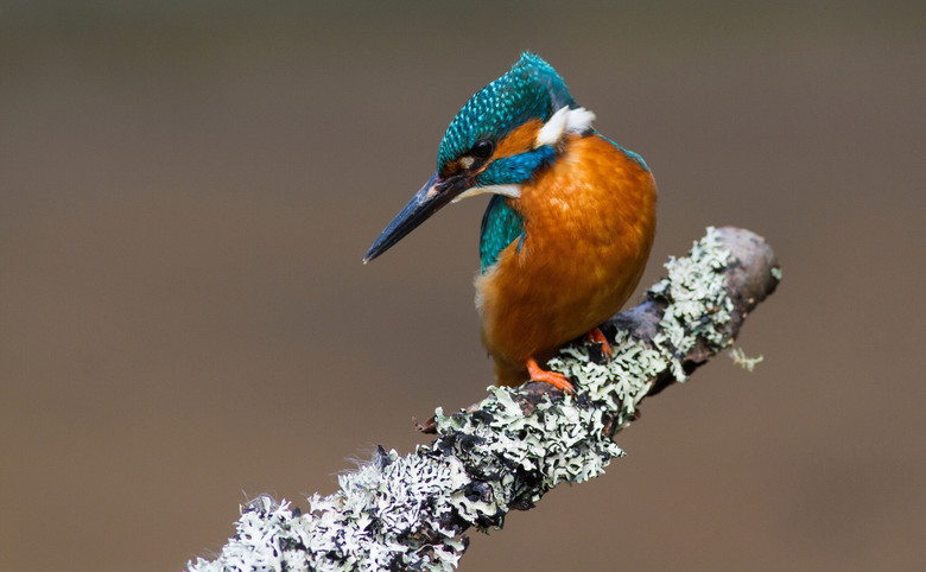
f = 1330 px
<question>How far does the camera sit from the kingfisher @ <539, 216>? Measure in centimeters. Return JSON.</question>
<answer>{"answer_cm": 36.9}</answer>
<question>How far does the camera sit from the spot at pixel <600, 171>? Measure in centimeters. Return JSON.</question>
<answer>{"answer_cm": 37.2}</answer>
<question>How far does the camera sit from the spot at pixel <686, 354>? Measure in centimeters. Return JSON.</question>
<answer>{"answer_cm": 39.8}</answer>
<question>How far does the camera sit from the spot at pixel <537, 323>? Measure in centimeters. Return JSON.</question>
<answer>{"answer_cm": 38.3}</answer>
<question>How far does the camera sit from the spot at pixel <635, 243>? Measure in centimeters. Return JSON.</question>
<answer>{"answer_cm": 37.7}</answer>
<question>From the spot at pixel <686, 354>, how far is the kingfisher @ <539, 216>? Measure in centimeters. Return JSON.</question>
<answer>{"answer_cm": 6.7}</answer>
